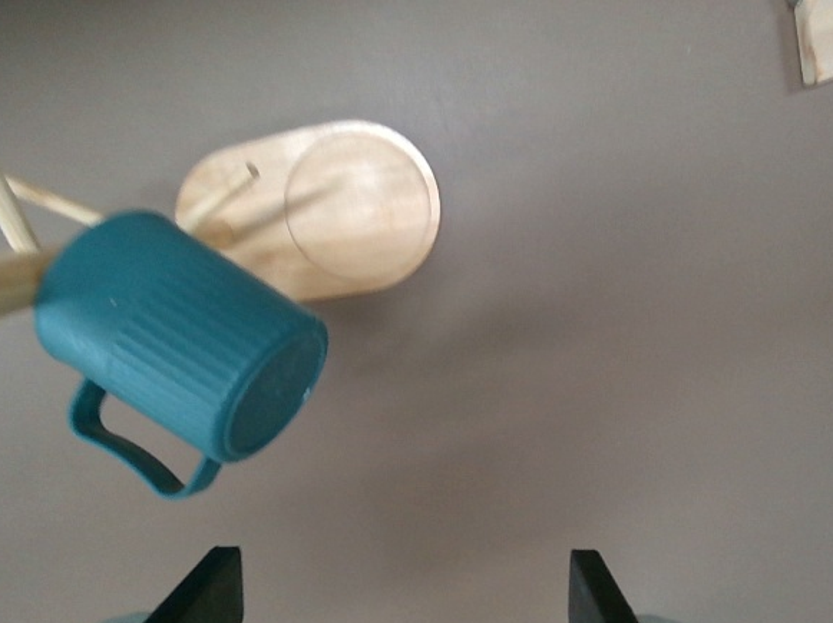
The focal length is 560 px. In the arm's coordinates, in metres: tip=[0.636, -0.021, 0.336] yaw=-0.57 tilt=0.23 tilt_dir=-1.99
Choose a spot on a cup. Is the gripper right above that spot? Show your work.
Cup: at (182, 337)
Spot straight below the gripper: (416, 298)
Offset right in the picture ≈ -0.091 m
Offset up in the picture ≈ 0.046 m (as if seen from straight overhead; perspective puts the point's pixel below the landing spot)
Picture right, in the arm's axes = (cos(yaw), sin(yaw)) = (cos(-0.57), sin(-0.57)) = (0.842, -0.540)
Picture up, in the arm's axes = (-sin(yaw), cos(yaw)) = (0.540, 0.842)
Move = offset right * picture right + offset up * picture up = -0.091 * (0.842, -0.540) + 0.046 * (0.540, 0.842) = (-0.052, 0.088) m
New position = tip + move = (0.636, -0.021) + (-0.052, 0.088) = (0.584, 0.067) m
Distance to move = sqrt((-0.052)^2 + 0.088^2) = 0.102 m
Lined up (within 0.02 m)? 0.102 >= 0.02, so no
